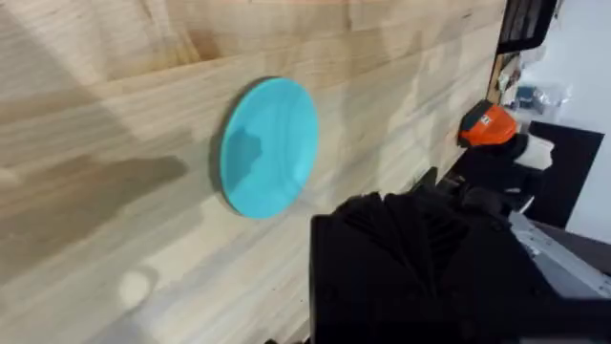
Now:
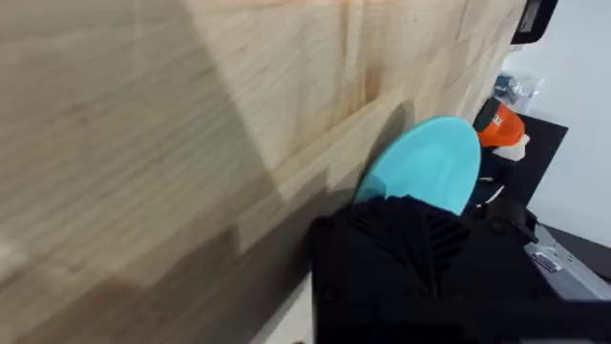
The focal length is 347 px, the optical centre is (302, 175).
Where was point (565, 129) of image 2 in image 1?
[601, 135]
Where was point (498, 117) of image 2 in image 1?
[487, 116]
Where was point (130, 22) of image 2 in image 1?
out of view
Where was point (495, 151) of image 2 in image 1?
[515, 159]
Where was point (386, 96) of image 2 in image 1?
[234, 59]
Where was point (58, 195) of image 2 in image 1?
out of view
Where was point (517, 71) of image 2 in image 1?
[541, 81]
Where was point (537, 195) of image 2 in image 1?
[580, 208]
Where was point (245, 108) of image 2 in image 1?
[41, 35]
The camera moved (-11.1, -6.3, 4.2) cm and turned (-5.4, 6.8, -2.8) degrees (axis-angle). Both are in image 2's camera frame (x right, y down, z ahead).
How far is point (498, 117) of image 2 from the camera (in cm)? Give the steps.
Match in image 1: (487, 116)
Lens distortion: small
Corrected for the turn = (487, 116) rotated by (5.4, -6.8, 2.8) degrees = (443, 94)
Disparity in x = 443 - 498 = -55 px
Pixels from centre = 443 - 302 = 141 px
Depth = (focal length * move right - pixels from centre * move ahead) / disparity = (347 * (-11.1) - 141 * 4.2) / (-55) = (-3851.7 - 592.2) / (-55) = -4443.9 / (-55) = 80.8 cm
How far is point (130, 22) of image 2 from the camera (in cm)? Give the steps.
Match in image 1: out of view, so can't triangulate
Depth by eye: about 5.4 cm
